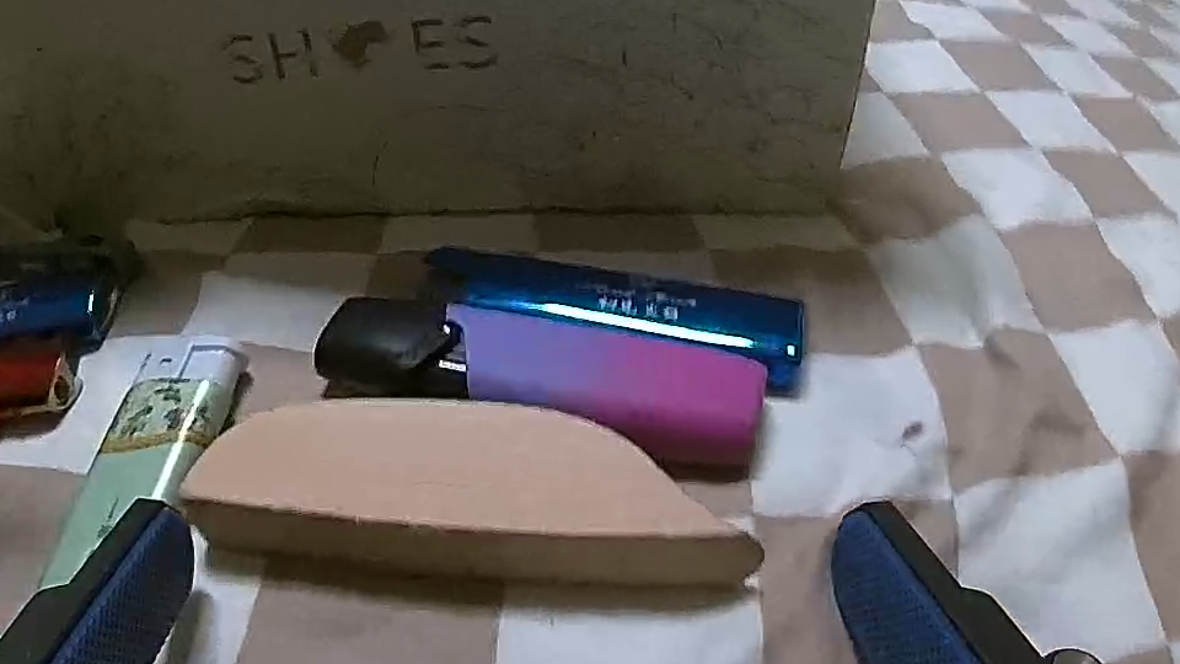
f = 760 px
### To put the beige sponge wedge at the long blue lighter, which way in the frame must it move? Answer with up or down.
up

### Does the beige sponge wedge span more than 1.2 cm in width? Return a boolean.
true

